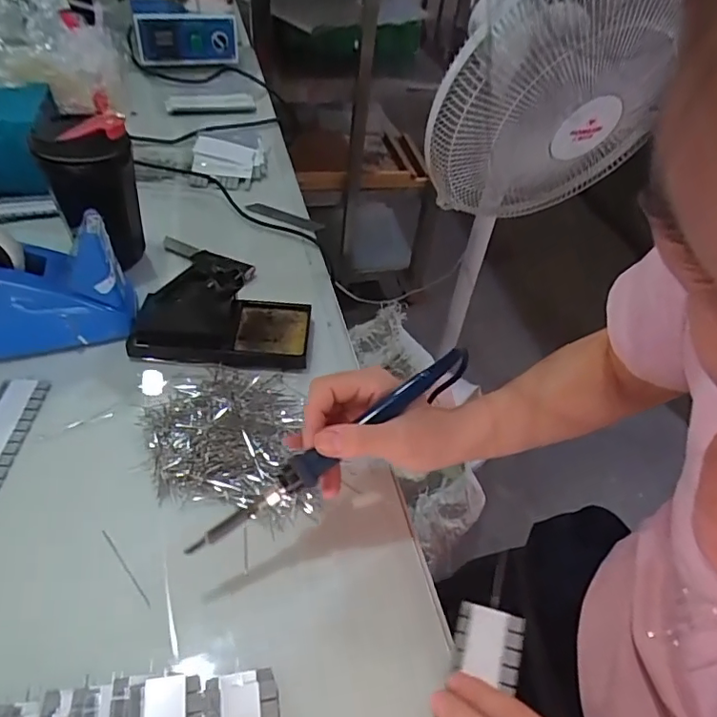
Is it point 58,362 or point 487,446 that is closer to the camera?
point 487,446

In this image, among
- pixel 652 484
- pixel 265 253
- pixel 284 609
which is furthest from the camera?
pixel 652 484

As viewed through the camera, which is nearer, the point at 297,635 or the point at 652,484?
the point at 297,635

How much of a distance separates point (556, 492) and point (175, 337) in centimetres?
115.2

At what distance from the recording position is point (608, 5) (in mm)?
655

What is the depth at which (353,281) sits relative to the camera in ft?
6.11

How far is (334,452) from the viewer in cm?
33.5

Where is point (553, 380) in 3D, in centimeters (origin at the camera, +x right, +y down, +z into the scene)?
(16.0, 1.8, 44.3)

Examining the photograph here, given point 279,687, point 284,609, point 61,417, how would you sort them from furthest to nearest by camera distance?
1. point 61,417
2. point 284,609
3. point 279,687

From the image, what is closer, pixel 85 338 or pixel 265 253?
pixel 85 338

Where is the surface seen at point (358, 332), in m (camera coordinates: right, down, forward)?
(-0.001, -0.050, 1.034)

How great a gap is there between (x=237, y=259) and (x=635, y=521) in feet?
4.14

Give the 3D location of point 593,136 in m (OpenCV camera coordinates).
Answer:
(0.330, -0.311, 0.759)

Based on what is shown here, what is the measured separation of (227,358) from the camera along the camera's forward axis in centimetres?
48.8

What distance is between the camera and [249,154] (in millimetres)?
755

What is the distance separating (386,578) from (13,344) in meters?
0.37

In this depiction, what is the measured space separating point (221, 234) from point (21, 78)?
0.32 m

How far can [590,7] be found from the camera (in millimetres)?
636

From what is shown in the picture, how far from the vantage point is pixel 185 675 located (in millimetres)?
316

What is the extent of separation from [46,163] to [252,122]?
43.2cm

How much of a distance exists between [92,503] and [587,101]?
75.0cm

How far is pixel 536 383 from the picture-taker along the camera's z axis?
0.44m

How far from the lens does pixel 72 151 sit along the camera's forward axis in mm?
470
